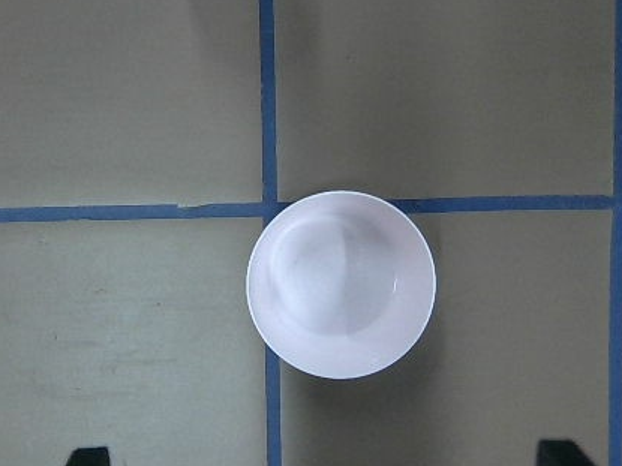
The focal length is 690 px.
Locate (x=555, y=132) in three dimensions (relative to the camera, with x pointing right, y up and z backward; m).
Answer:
(0.166, 0.069, -0.485)

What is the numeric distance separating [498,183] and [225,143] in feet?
0.620

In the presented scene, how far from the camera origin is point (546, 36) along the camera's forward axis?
478mm

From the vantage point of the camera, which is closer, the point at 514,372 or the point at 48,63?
the point at 48,63

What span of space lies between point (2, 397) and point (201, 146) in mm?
226

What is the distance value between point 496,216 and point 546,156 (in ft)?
0.173

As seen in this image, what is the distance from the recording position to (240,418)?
0.490 metres

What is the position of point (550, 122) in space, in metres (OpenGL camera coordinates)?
(0.163, 0.076, -0.484)

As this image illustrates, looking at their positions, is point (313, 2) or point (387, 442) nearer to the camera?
point (313, 2)

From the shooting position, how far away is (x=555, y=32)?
47.8cm

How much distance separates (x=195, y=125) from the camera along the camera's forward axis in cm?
47.0

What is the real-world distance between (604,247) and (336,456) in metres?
0.236

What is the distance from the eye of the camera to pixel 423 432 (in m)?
0.499

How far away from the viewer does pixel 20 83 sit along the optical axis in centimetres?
46.0

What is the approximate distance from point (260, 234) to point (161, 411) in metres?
0.143

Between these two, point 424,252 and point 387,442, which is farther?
point 387,442

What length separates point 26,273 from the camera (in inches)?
18.61

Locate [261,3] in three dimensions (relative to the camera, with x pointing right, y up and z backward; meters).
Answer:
(-0.033, 0.156, -0.465)

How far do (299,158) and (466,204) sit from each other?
120 mm

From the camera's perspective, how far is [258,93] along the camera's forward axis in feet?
1.544

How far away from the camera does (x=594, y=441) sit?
1.660 ft
